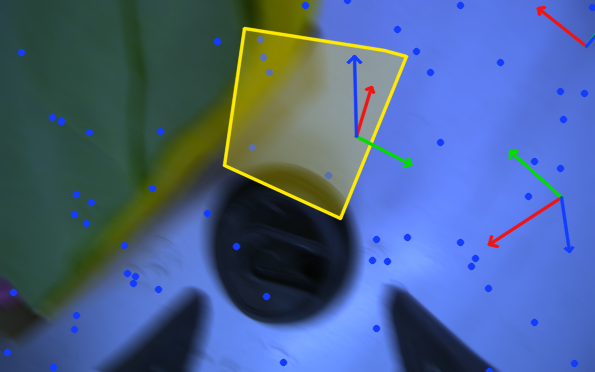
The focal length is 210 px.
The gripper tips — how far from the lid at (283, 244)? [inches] 1.0 inches.
